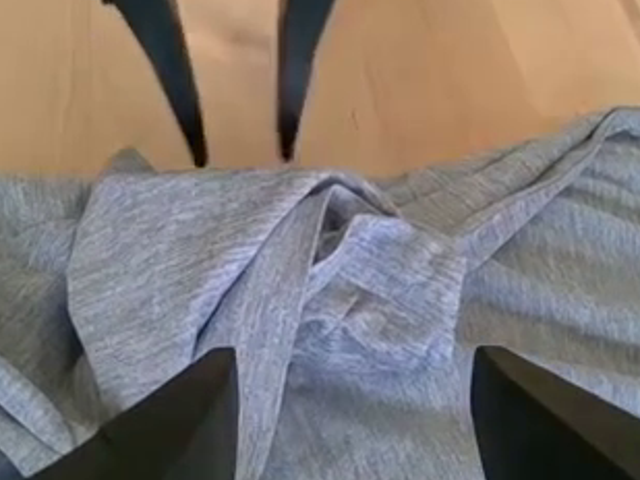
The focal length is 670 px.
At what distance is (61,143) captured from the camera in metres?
0.299

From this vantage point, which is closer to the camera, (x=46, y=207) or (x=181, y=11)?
(x=46, y=207)

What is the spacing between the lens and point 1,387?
0.211 metres

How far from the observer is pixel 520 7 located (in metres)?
0.419

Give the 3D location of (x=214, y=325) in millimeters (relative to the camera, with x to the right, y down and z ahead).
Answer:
(-35, 29, 221)

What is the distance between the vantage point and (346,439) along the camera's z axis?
0.259m

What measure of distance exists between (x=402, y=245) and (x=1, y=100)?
198 millimetres

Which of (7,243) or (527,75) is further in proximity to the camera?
(527,75)

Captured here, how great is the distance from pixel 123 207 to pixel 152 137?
3.18 inches

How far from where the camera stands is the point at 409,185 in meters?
0.322

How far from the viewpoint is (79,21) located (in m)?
0.337

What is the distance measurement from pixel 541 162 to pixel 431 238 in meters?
0.139

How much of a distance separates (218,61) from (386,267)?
0.164 meters

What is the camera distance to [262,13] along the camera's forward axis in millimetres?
369

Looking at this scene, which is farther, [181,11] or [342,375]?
[181,11]

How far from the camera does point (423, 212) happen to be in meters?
0.315

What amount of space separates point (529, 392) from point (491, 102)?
309mm

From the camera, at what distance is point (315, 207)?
0.727ft

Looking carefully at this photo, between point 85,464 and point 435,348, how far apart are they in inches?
7.59

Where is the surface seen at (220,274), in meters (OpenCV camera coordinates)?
(-0.033, 0.011, 0.218)

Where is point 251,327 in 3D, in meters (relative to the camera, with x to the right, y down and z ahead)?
(-0.023, 0.029, 0.219)
